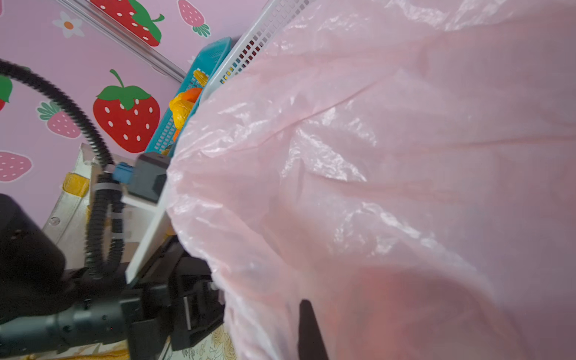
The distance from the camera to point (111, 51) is 74.1 cm.
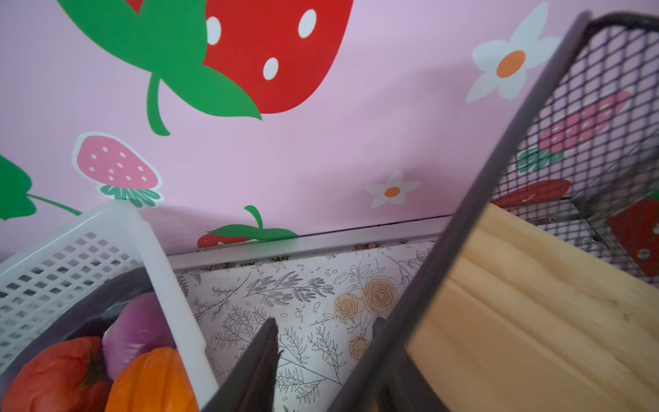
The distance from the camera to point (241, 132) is 19.9 cm.
